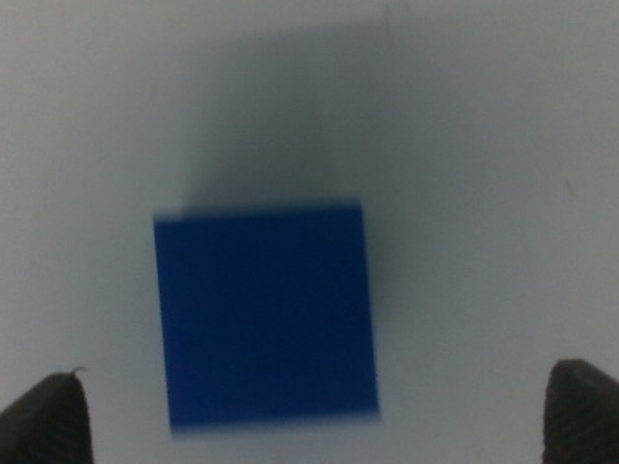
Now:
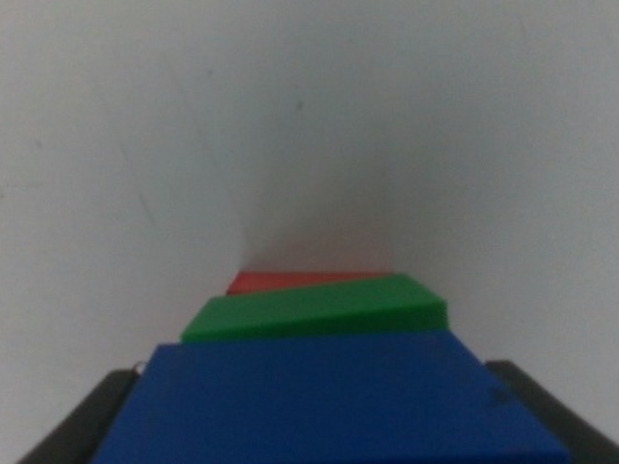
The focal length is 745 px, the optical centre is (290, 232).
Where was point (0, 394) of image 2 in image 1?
out of view
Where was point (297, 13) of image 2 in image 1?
out of view
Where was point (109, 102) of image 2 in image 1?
out of view
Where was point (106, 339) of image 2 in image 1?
out of view
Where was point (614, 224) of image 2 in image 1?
out of view
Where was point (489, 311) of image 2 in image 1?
out of view
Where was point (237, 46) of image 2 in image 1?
out of view
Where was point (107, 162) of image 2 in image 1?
out of view
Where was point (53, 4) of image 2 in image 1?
out of view
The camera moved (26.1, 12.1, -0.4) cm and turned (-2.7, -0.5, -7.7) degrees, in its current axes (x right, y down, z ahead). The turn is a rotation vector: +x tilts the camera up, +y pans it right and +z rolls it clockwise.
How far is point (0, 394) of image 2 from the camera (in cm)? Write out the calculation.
In image 1: out of view, so can't triangulate
Depth by eye ≈ 24.1 cm
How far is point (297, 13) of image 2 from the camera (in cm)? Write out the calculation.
In image 1: out of view, so can't triangulate
Depth by eye ≈ 23.4 cm
